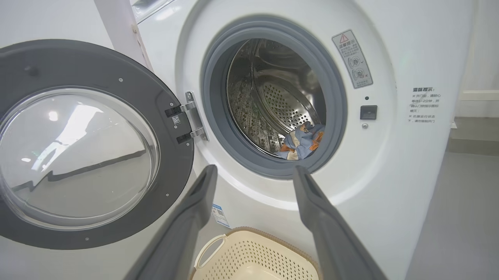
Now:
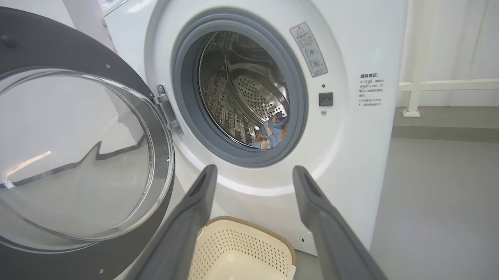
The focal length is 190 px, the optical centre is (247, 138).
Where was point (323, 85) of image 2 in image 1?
[367, 97]
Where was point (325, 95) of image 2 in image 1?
[368, 108]
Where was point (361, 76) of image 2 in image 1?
[414, 90]
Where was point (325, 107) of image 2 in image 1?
[367, 120]
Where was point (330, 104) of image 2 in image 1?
[374, 118]
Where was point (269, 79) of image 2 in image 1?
[296, 86]
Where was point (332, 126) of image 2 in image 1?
[374, 141]
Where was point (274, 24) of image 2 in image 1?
[315, 32]
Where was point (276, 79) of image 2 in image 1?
[304, 86]
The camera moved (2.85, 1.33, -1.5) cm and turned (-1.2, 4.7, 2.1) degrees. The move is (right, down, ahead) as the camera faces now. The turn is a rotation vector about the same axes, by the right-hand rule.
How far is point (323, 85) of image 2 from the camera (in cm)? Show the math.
Match in image 1: (367, 97)
Lens distortion: small
With the camera's turn undone = (367, 97) rotated by (1.2, -4.7, -2.1) degrees = (345, 91)
Parallax in x = 345 - 323 = 22 px
Pixels from centre = 345 - 247 = 98 px
Depth = (focal length × move right - pixels from centre × move ahead) / parallax = (190 × 2.85 - 98 × (-1.5)) / 22 = (541.5 - (-147)) / 22 = 688.5 / 22 = 31.3 cm
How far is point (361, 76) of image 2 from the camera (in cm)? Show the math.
Match in image 1: (414, 90)
Lens distortion: too large to triangulate
Estimated depth ≈ 25.8 cm
